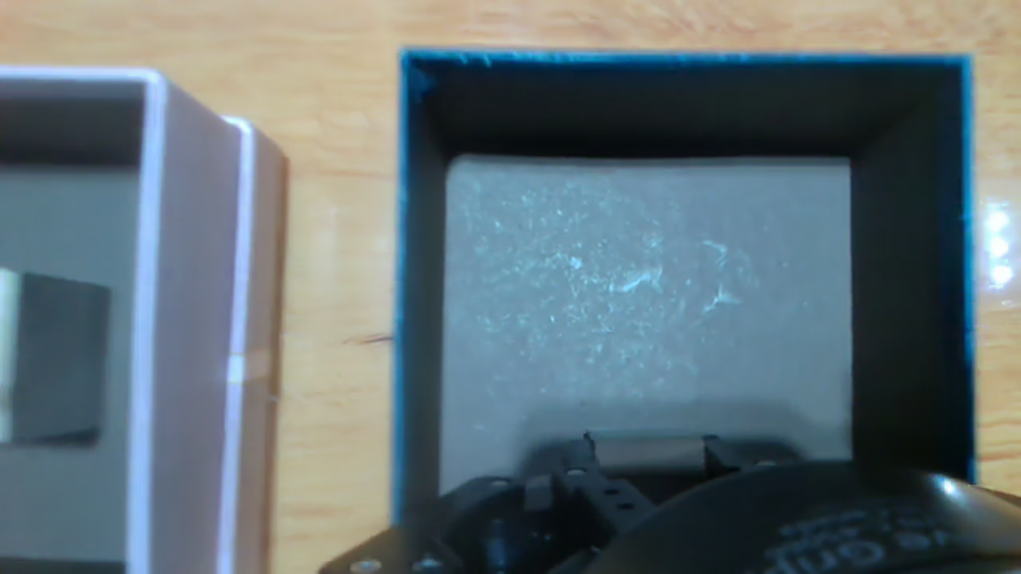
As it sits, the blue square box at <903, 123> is 7.6 cm tall.
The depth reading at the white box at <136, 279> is 25.4 cm.
